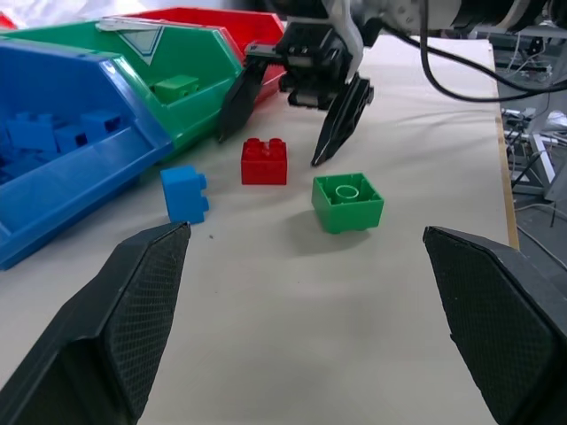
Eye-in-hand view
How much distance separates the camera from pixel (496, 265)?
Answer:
7.1 centimetres
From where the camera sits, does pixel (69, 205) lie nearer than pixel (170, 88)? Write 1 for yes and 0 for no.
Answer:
1
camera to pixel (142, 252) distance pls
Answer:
7.3 centimetres
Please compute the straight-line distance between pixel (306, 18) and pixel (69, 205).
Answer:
19.7 centimetres
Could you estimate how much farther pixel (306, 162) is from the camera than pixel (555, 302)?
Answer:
20.8 centimetres
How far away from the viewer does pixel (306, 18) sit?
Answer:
24.6 centimetres
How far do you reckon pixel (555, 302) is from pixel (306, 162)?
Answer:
21.8 centimetres
